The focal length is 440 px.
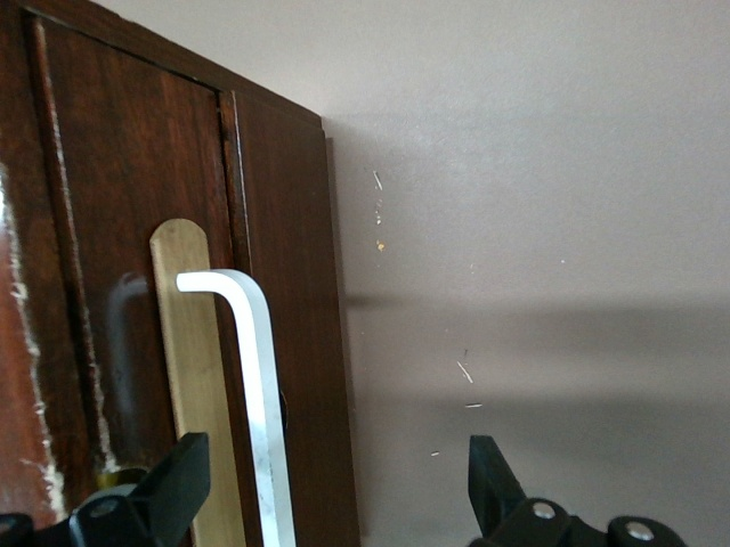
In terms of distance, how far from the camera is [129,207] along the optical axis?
0.148 meters

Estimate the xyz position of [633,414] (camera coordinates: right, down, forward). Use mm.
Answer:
(161, 83, 267)

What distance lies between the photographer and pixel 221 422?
7.30 inches

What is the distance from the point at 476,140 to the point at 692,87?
0.115 meters

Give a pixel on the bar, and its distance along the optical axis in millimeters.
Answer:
(260, 388), 161 millimeters

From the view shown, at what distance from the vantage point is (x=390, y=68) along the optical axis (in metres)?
0.286

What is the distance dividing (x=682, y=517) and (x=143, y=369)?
0.313m

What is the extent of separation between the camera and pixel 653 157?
0.806ft

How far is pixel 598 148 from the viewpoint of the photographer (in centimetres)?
25.4

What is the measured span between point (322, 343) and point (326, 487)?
0.300ft

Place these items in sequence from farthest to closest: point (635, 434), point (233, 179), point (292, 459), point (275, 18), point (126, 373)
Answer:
point (275, 18) → point (635, 434) → point (292, 459) → point (233, 179) → point (126, 373)

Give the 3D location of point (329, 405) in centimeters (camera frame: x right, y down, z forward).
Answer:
(-2.6, 8.4, 29.1)

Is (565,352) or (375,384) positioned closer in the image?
(565,352)

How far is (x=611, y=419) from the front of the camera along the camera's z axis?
27.1 cm

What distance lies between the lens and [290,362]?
24.0 cm

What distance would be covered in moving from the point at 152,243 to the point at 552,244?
22.0 centimetres

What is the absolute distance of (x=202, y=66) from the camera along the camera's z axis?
0.620 feet

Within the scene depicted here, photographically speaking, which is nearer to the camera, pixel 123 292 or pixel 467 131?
pixel 123 292
